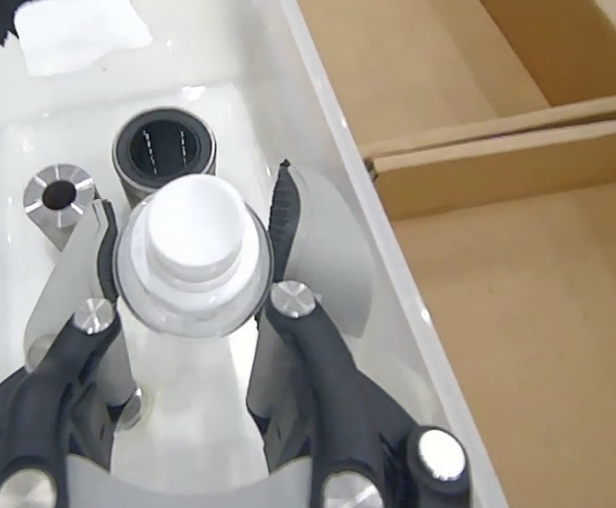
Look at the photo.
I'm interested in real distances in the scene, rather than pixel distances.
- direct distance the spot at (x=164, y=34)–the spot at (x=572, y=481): 33.5 centimetres
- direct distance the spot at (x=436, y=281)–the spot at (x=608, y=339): 10.4 centimetres
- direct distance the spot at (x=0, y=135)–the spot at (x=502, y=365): 34.4 centimetres
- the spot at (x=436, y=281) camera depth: 28.2 centimetres
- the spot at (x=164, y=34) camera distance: 24.3 centimetres
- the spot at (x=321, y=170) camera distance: 20.9 centimetres
